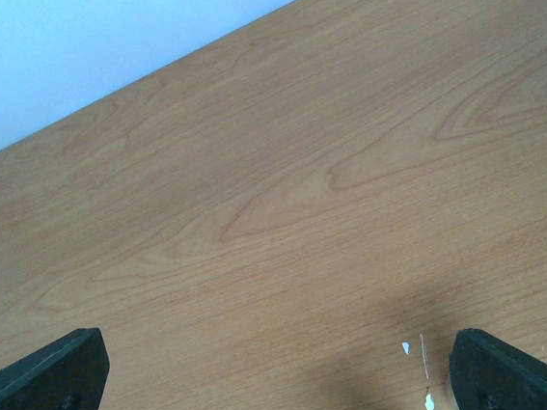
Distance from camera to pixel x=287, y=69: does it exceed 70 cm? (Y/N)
N
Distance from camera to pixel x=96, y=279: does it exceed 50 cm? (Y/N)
N
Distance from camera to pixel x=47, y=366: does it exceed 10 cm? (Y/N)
N
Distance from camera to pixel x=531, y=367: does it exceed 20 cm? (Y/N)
N
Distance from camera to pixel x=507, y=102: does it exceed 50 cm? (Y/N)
N
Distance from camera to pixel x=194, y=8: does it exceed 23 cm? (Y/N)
Y
